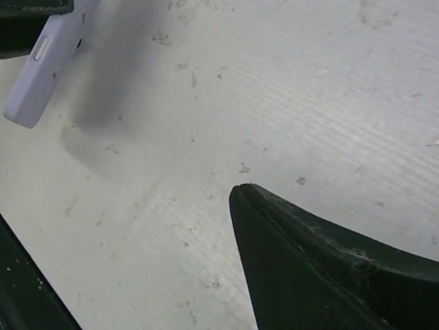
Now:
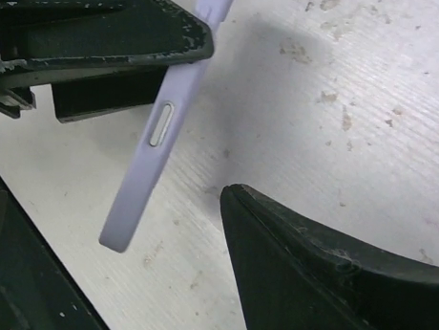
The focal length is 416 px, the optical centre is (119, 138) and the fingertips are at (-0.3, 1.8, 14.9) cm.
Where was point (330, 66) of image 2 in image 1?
[183, 44]
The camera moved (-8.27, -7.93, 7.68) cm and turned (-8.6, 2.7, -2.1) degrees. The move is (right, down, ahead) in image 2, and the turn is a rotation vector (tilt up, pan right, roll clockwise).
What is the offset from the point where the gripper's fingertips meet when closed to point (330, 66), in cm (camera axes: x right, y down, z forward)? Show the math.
In image 1: (183, 44)
Lens distortion: small
Without the rotation = (183, 44) rotated by (8.6, -2.7, 2.1) degrees = (170, -21)
Shift in x = 170 - 330 = -160 px
Pixels from centre = 170 - 119 = 51 px
Depth = (focal length * move right - pixels from centre * move ahead) / shift = (416 * (-8.27) - 51 * 7.68) / (-160) = (-3440.32 - 391.68) / (-160) = -3832 / (-160) = 23.9 cm
Right of the camera: about 12.3 cm
Down from the camera: about -4.2 cm
Offset = (right, down, depth) - fingertips = (12.3, -4.2, 23.9) - (-0.3, 1.8, 14.9) = (12.6, -6.0, 9.0) cm
Between the fingers? no
